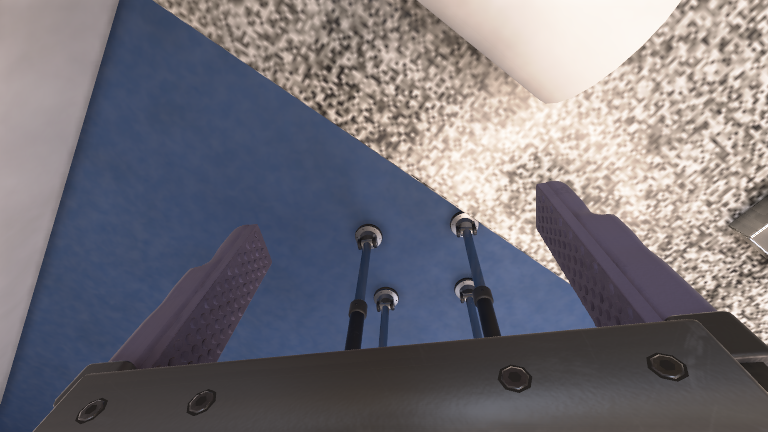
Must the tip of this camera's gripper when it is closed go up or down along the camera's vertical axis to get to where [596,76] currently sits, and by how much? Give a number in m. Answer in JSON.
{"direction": "up", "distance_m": 0.062}

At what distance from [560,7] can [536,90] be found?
1.71 inches

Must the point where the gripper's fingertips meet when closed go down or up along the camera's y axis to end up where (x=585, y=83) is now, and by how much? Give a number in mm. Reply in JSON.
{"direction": "up", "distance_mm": 60}

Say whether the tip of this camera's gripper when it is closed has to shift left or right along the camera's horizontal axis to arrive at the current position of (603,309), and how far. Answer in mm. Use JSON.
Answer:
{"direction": "right", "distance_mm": 52}

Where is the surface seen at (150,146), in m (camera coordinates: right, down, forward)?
(-0.765, -0.228, 1.228)

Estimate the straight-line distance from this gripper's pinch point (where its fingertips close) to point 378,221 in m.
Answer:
1.160

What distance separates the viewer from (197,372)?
0.068 metres

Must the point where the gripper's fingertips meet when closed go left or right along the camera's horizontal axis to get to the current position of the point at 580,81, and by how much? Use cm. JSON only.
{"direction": "right", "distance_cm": 7.9}

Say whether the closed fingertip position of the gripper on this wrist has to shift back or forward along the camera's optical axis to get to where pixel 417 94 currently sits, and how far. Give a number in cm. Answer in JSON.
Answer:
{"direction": "forward", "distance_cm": 8.0}

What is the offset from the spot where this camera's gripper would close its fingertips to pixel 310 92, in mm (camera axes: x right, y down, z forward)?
(-50, -82, 83)

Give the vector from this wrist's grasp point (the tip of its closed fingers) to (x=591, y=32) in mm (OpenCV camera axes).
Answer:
(76, -74, -9)

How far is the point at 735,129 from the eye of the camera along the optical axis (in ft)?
0.761

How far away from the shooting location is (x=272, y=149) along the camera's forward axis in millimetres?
1211

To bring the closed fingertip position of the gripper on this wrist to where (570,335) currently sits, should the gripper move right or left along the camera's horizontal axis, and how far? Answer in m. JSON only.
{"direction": "right", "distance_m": 0.026}

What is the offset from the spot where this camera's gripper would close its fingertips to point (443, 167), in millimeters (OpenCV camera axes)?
(36, -37, 101)

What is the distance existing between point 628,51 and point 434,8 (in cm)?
8.1

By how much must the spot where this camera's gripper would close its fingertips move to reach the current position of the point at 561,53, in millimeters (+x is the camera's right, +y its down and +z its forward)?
(68, -70, 0)

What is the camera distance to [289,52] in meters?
0.225

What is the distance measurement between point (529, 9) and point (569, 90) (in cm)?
4.1

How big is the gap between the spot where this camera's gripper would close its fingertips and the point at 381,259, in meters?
1.243
